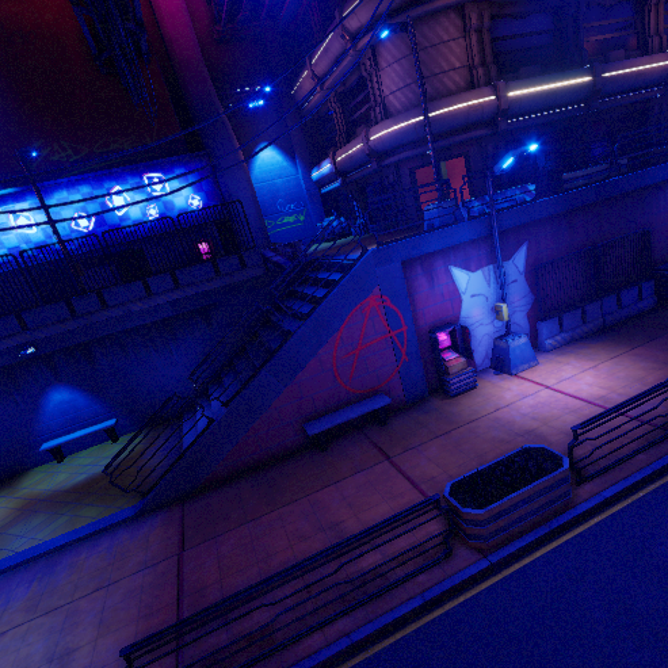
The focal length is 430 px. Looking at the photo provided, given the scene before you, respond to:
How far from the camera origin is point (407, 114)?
18728mm

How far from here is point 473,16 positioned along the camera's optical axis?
17802 millimetres

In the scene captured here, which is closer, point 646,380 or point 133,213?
point 646,380

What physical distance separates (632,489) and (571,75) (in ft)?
61.0

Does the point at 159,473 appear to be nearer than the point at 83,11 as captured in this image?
Yes

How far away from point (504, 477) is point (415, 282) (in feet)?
22.3

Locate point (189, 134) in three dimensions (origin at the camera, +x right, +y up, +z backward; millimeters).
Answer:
(-8490, 11687, -27794)

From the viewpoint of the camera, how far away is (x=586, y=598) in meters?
5.69

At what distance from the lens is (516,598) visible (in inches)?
237

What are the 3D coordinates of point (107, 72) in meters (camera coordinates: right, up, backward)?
(-9.88, 11.41, -21.15)

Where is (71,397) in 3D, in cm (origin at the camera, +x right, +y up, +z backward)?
(-927, -236, -1596)

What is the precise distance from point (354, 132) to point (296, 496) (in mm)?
21064

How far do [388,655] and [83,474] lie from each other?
39.8ft

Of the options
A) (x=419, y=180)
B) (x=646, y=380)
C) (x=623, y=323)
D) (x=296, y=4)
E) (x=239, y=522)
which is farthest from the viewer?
(x=296, y=4)

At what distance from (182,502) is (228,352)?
7293mm

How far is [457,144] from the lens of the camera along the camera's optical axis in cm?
1949

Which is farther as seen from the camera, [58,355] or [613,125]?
[613,125]

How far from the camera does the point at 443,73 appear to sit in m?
18.6

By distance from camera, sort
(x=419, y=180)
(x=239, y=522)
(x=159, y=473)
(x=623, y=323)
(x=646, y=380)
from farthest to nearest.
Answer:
(x=419, y=180), (x=623, y=323), (x=159, y=473), (x=646, y=380), (x=239, y=522)

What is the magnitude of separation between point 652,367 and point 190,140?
26.9 meters

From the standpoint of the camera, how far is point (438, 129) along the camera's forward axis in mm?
18416

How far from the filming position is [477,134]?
18.4 metres

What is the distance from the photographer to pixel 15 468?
15742 mm
